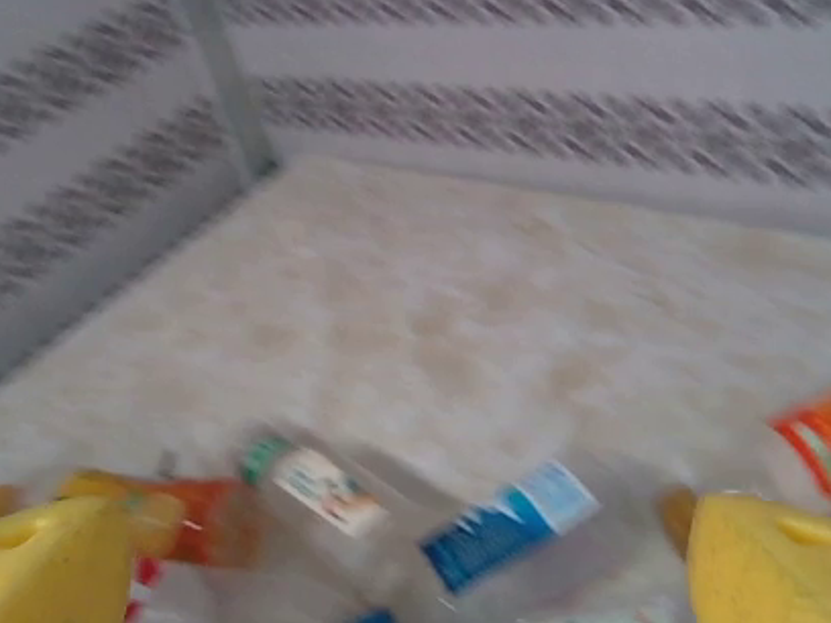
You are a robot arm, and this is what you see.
- A person faces the camera. To push the blue-labelled bottle @ x=508, y=526 toward the white-labelled bottle @ x=322, y=485, which way should they slide it, their left or right?
- right
- As the camera sees it, on which side, left or right, is the blue-labelled bottle @ x=508, y=526 free to be touched without a sideways swipe also catching the white-labelled bottle @ x=322, y=485?
- right
